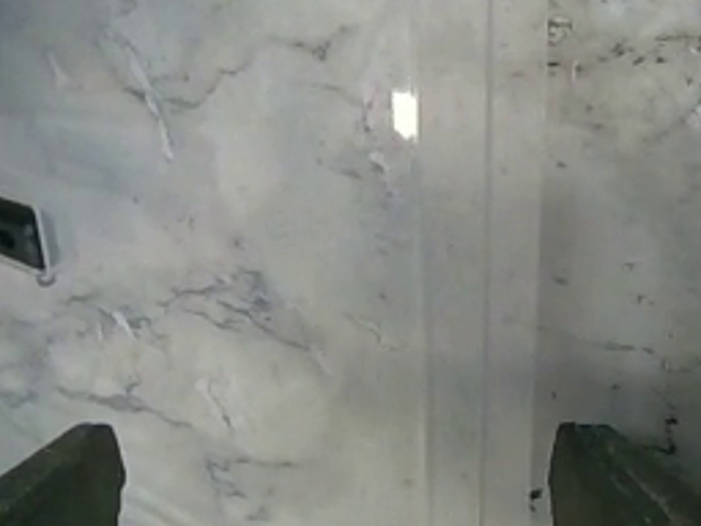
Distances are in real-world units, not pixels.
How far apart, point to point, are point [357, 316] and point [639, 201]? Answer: 0.055m
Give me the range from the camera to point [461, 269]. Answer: 0.153m
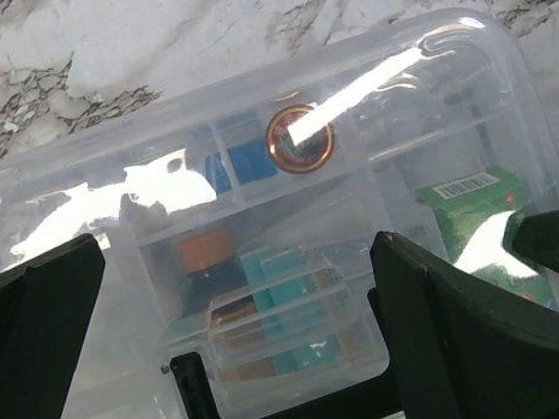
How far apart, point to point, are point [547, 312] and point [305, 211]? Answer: 0.084m
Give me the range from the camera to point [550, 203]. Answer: 0.165m
